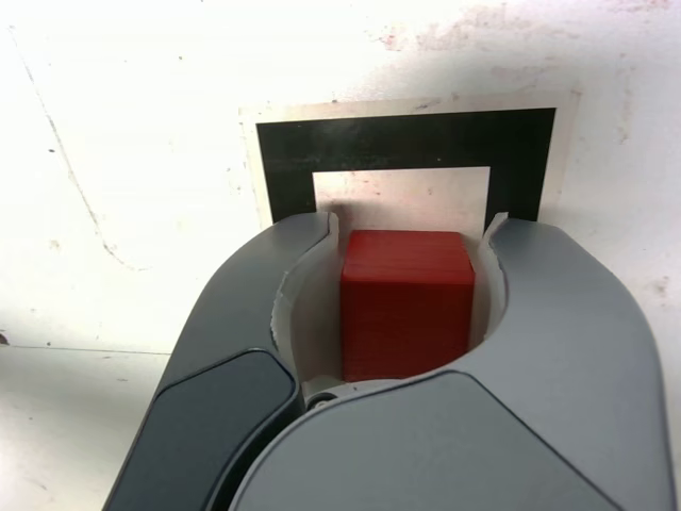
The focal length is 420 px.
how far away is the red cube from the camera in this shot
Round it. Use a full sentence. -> The estimated depth of the red cube from the camera is 0.12m.
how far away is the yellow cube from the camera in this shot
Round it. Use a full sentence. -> I can't tell, because I don't see any yellow cube.
